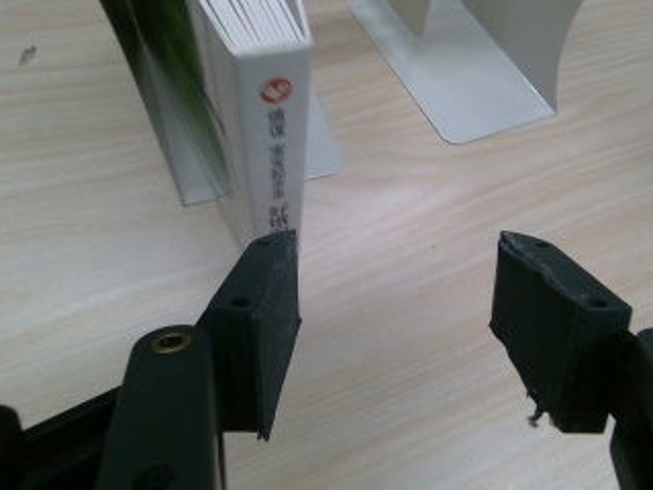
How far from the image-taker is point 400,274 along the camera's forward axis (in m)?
0.209

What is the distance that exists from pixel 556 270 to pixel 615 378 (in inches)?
0.85

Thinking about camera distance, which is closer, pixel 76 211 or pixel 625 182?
pixel 76 211

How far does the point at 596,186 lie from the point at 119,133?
0.869 ft

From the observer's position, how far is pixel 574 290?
75 millimetres

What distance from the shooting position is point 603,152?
0.261 m

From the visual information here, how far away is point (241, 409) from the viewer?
76mm

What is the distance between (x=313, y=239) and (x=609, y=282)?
0.153m

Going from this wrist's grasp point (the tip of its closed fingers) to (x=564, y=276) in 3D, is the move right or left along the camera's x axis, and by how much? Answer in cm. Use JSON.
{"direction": "right", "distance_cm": 2.6}

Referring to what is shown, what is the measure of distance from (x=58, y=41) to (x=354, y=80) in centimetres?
16.9

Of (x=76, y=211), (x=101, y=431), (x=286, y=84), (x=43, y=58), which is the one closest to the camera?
(x=101, y=431)

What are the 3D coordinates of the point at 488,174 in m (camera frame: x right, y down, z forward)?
(0.092, -0.040, 0.244)

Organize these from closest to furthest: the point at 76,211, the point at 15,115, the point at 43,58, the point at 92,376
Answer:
the point at 92,376 < the point at 76,211 < the point at 15,115 < the point at 43,58

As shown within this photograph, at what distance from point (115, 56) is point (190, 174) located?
98mm

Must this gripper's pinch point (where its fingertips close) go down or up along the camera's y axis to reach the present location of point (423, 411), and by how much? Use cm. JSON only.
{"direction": "down", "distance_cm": 6.1}

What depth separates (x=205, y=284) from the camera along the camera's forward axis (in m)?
0.199

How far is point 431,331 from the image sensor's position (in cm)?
19.6

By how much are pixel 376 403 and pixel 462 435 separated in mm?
37

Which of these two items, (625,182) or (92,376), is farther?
(625,182)

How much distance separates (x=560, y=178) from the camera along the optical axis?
0.247m

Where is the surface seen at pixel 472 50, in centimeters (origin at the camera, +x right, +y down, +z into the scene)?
(10.0, -13.3, 29.5)

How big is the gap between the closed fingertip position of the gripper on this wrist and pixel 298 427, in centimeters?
9.3

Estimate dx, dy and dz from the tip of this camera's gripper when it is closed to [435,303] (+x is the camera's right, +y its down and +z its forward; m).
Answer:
(0.032, 0.019, 0.091)

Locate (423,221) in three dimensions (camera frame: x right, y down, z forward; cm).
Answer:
(5.0, -1.2, 22.4)

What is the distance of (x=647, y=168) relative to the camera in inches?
10.14

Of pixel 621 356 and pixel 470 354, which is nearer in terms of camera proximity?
pixel 621 356

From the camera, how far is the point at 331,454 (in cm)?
17.0
